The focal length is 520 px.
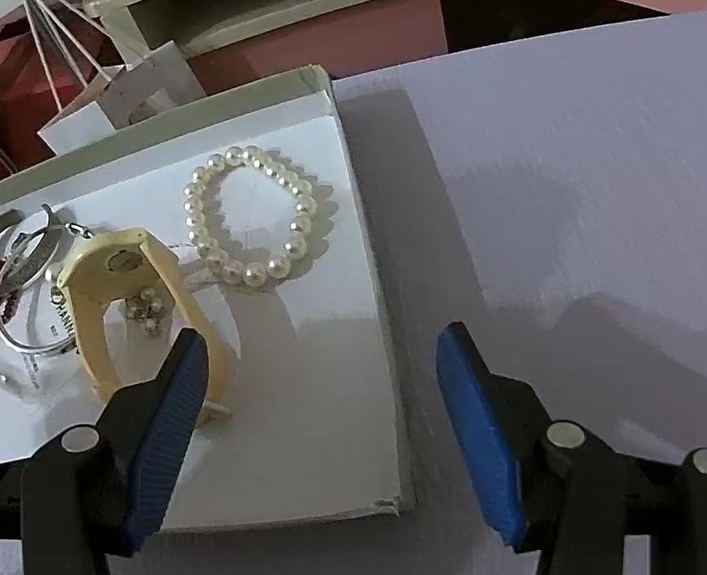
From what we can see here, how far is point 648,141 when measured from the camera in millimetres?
188

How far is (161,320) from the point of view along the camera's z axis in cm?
19.9

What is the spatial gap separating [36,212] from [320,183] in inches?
6.90

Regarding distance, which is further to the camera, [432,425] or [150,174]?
[150,174]

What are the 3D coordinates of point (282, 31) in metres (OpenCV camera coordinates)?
(-0.080, -0.294, 0.541)

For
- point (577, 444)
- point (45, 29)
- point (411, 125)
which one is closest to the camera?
point (577, 444)

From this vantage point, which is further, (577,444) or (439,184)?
(439,184)

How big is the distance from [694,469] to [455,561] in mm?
84

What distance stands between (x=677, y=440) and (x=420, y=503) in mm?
81

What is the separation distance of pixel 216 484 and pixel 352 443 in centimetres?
4.8

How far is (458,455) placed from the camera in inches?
5.91

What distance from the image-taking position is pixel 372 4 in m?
0.527

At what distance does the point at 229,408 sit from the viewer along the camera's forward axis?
0.173 meters

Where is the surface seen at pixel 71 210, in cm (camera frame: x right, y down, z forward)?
(-15.4, -3.8, 25.0)

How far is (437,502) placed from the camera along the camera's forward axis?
144mm

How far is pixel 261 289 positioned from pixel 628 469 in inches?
5.87

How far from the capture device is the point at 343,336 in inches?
7.04

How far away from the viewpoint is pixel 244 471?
0.530 feet

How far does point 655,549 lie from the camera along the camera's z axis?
7.0 cm

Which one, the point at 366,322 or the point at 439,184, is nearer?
the point at 366,322

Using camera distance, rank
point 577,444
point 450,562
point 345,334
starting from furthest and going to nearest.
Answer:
1. point 345,334
2. point 450,562
3. point 577,444

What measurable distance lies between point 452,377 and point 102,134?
0.516 meters

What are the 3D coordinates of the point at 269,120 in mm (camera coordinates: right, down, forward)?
(-40, -80, 237)
